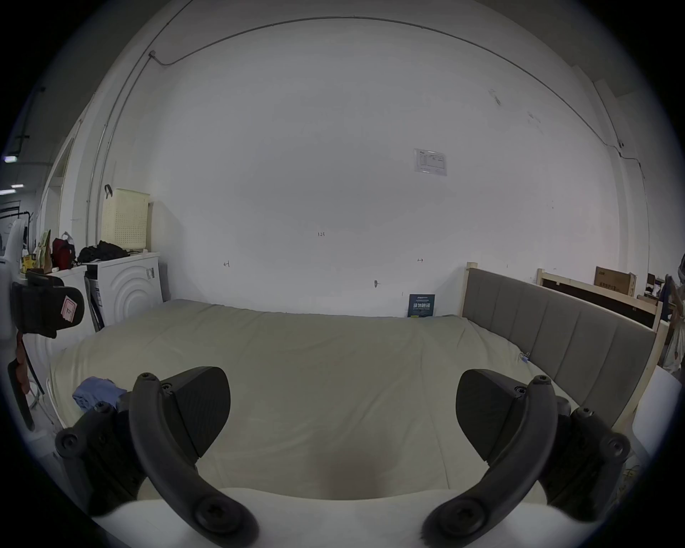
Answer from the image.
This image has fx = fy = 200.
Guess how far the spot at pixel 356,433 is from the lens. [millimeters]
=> 382 mm.
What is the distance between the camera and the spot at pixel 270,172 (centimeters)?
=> 115.1 cm.
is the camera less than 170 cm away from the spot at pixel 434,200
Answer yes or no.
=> Yes.
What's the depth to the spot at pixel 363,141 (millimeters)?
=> 1106 mm.
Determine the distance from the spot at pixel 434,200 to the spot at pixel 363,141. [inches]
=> 23.2 in.
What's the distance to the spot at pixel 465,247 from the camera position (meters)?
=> 1.195 m.
